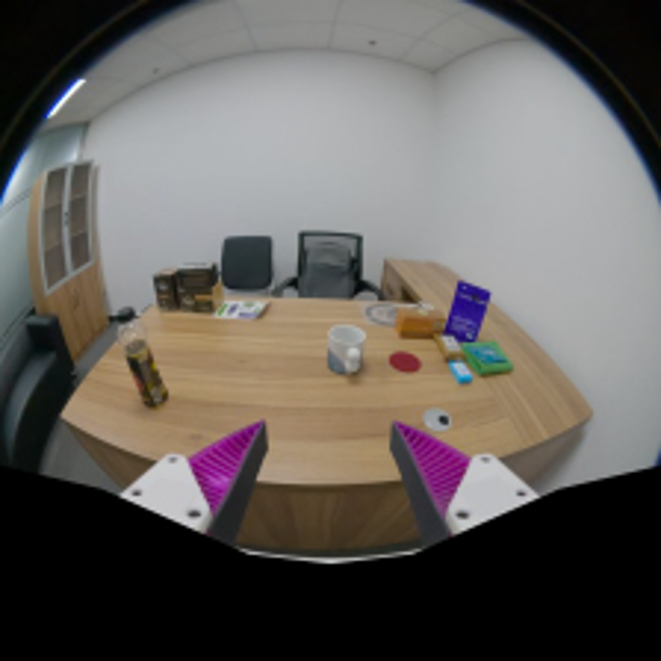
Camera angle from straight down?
About 60 degrees
